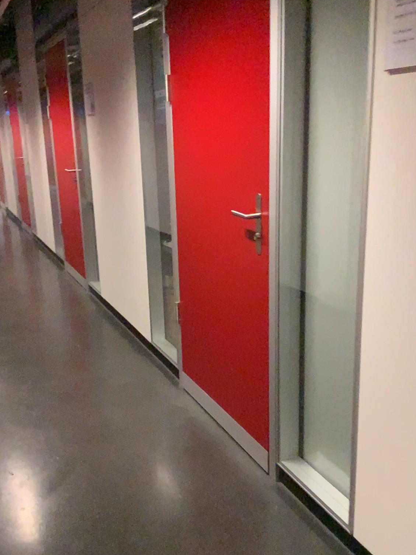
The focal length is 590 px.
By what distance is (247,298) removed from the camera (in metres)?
2.37

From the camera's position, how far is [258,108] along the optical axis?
209cm

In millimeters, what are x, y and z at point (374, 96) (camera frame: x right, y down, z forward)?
(431, -466, 1530)

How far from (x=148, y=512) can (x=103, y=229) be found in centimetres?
260

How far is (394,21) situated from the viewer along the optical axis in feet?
4.75

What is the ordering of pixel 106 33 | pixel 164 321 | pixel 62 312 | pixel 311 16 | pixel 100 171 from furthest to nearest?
1. pixel 62 312
2. pixel 100 171
3. pixel 106 33
4. pixel 164 321
5. pixel 311 16

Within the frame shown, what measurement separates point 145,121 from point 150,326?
49.8 inches

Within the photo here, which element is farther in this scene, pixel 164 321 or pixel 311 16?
pixel 164 321

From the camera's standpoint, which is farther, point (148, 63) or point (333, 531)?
point (148, 63)

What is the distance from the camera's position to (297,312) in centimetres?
219

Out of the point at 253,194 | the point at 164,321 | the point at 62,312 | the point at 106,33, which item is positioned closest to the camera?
the point at 253,194

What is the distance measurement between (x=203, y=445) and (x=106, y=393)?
2.52 ft

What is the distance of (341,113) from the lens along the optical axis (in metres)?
1.85

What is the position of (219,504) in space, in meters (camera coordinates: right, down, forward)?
(0.05, 0.85, 2.21)

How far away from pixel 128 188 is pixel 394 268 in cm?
239

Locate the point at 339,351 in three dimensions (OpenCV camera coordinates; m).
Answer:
(0.45, 0.25, 2.02)

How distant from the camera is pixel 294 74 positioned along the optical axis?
198 cm

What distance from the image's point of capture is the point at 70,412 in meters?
2.96

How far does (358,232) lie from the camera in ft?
5.85

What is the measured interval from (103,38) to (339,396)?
115 inches

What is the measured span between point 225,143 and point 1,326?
2622 millimetres

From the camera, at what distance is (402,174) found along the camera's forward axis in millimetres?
1490

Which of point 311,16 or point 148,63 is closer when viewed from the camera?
point 311,16
